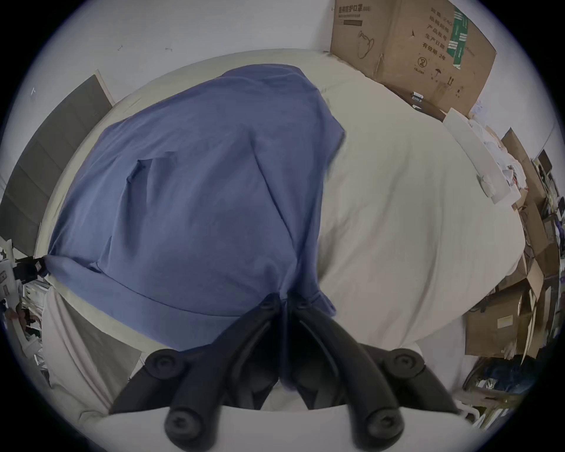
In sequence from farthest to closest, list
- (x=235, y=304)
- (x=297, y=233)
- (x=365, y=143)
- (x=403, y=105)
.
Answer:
(x=403, y=105), (x=365, y=143), (x=297, y=233), (x=235, y=304)

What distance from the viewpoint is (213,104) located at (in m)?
0.215

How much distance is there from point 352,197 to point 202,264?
15.2cm

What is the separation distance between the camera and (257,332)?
6.5 cm

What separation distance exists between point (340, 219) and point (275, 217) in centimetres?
5.8

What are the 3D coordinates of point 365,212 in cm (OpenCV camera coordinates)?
(7.8, -1.3, 14.5)

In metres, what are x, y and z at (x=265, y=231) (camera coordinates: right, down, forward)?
(-0.014, 0.004, 0.142)

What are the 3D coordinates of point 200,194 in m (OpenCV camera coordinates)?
(-0.082, -0.032, 0.154)

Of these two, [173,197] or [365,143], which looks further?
[365,143]

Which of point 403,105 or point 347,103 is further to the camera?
point 403,105

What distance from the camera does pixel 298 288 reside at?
122 millimetres

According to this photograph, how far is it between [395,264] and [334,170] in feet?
0.364

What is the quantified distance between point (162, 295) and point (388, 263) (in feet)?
0.702

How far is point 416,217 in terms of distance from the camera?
0.143 meters

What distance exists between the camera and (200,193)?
6.08 inches

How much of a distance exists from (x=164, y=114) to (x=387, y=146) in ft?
1.281

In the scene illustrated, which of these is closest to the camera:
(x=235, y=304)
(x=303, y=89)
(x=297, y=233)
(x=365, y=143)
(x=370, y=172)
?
(x=235, y=304)

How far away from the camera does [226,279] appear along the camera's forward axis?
0.129m

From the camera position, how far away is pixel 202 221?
0.147 m

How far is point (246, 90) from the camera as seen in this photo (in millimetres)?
223

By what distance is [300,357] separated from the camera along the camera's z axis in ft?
0.235

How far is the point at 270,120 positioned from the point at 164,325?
10.46 inches
